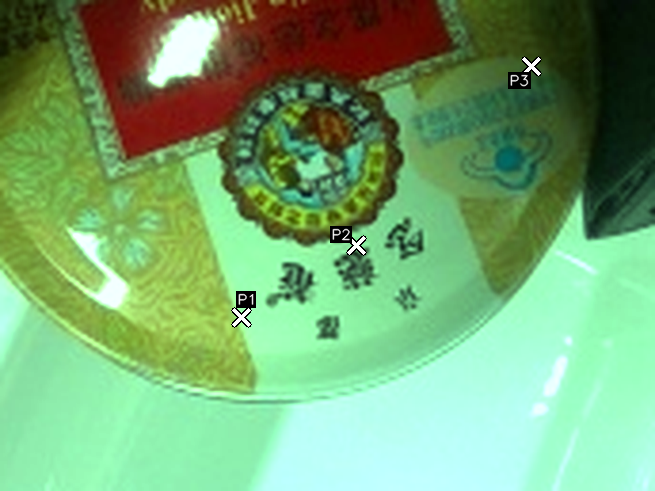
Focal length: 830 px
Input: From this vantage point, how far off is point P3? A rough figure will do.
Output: 8 cm
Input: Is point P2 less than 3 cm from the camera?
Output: No
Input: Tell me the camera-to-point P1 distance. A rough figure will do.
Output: 8 cm
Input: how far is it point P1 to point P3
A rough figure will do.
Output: 4 cm
